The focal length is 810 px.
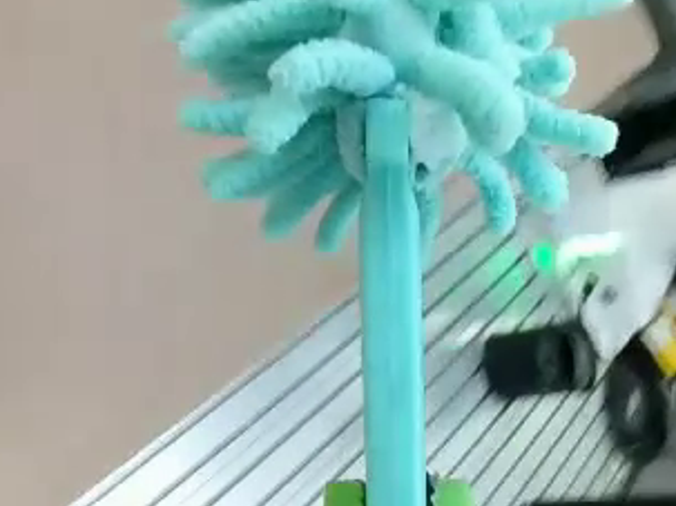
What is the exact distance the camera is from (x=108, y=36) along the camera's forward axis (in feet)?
1.502

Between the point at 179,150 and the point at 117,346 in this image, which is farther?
the point at 179,150

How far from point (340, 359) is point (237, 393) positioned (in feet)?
0.385

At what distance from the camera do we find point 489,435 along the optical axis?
0.856m

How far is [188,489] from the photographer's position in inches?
23.42

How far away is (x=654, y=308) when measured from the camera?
3.238 ft

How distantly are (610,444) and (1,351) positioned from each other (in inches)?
34.04

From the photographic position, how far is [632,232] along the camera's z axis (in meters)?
0.931

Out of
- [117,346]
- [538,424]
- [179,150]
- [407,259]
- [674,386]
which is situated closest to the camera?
[407,259]

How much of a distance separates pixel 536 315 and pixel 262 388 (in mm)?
419

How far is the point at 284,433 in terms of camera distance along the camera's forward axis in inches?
26.35

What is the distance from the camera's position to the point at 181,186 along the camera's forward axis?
47.5 centimetres

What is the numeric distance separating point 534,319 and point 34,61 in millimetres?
689

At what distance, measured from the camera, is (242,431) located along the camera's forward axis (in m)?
0.642

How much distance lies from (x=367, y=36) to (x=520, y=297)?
84.7cm

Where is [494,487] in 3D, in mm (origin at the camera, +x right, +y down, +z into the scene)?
(170, 252, 841)

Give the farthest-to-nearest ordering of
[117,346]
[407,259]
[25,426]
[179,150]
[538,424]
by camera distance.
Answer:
[538,424]
[179,150]
[117,346]
[25,426]
[407,259]

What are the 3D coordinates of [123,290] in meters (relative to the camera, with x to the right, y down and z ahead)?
(-0.117, 0.020, 0.433)

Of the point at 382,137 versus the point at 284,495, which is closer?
the point at 382,137

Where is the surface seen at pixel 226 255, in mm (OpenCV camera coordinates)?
(-67, 1, 487)

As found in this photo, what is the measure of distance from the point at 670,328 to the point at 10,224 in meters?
0.906

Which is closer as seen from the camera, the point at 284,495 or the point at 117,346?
the point at 117,346

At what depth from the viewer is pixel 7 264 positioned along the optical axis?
390mm
